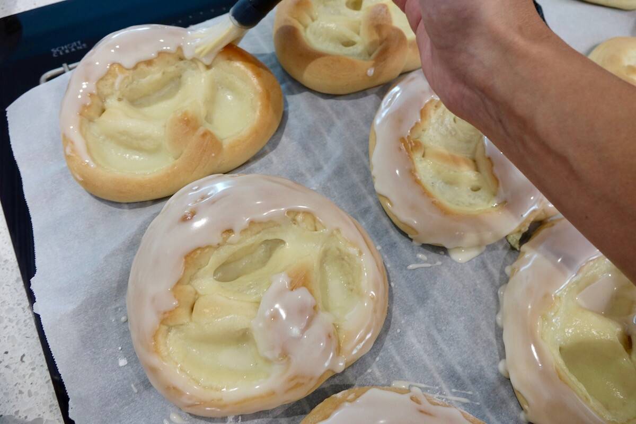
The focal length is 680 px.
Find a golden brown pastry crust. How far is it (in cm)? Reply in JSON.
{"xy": [190, 138], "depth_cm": 38.1}
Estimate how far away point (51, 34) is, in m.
0.465
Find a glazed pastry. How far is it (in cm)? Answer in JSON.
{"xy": [252, 295], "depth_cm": 33.6}
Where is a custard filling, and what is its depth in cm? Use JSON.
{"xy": [240, 292], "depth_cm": 33.8}
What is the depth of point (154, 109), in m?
0.400
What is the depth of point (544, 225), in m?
0.392
